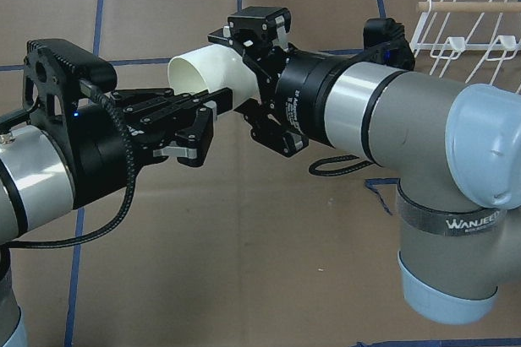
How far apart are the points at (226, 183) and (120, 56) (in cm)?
29.9
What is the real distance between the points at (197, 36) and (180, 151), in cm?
56.9
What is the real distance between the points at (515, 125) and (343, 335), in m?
0.484
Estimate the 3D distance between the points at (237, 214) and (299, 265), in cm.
11.8
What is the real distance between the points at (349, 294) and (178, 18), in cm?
55.5
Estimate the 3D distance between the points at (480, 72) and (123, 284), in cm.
64.3
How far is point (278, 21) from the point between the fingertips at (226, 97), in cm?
9.3
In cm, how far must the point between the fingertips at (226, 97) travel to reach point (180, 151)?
10.8
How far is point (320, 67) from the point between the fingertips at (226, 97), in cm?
11.9
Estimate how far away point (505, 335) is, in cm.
77.4
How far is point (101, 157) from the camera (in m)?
0.453
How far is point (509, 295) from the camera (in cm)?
79.8
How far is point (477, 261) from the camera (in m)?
0.438
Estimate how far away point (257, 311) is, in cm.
80.5
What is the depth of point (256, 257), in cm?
83.8
